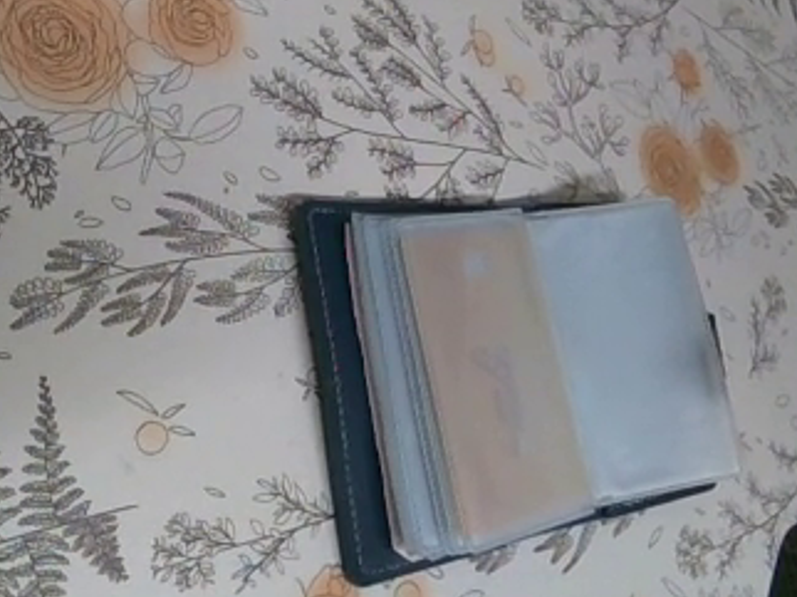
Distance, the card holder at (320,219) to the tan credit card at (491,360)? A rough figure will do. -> approx. 7 cm
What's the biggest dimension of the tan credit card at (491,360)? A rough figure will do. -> approx. 9 cm
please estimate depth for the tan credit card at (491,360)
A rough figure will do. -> approx. 29 cm
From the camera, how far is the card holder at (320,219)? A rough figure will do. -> approx. 27 cm
